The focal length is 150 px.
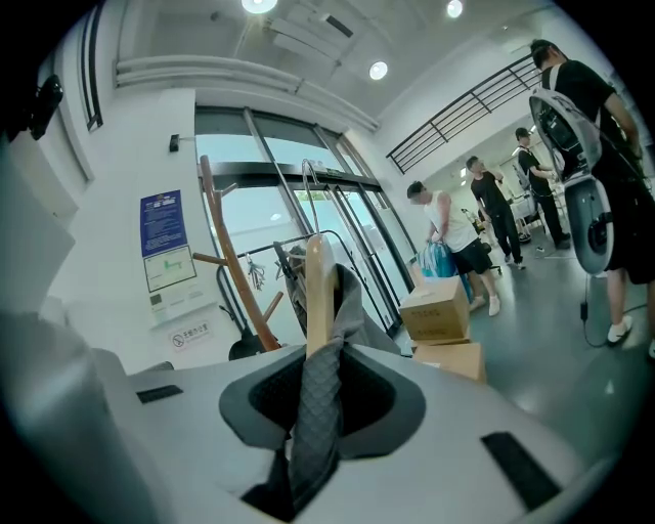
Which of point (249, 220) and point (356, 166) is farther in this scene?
point (356, 166)

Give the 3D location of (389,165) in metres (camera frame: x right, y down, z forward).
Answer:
(1.843, -3.013, 3.895)

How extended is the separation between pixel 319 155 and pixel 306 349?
3438 mm

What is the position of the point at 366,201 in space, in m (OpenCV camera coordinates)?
(0.751, -1.244, 2.729)

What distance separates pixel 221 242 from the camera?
13.96 inches

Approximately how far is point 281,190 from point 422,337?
2.000 meters

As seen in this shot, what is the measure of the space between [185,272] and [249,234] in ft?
2.431

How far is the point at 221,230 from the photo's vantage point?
355 mm

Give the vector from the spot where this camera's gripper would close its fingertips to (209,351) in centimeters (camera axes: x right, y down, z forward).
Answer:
(-65.1, 42.0, 56.4)

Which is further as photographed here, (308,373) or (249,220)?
(249,220)

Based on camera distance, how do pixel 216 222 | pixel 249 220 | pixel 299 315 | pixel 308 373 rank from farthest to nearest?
pixel 249 220 → pixel 299 315 → pixel 216 222 → pixel 308 373

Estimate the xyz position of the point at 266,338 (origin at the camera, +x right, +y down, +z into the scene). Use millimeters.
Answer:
(-148, 175, 344)

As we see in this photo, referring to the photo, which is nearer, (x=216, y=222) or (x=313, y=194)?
(x=216, y=222)

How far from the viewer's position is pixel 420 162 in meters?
3.465

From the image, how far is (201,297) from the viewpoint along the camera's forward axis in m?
0.709

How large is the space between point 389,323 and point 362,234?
1354 mm

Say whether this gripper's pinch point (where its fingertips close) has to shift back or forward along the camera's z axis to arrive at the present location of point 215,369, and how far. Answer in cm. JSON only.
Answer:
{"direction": "back", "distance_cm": 4.9}

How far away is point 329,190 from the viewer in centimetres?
218.0

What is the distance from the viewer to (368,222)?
257.7 centimetres

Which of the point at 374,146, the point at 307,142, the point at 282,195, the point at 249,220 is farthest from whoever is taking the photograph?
the point at 374,146

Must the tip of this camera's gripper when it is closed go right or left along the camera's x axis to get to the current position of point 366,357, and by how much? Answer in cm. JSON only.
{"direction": "right", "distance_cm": 2.9}

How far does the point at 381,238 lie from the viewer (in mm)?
2636

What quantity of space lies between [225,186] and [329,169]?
1.598 m

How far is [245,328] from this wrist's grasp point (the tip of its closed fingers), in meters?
0.874

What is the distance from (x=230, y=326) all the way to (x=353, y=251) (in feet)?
5.526

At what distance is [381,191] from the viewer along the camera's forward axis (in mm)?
3450

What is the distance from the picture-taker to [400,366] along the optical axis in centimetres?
6.7
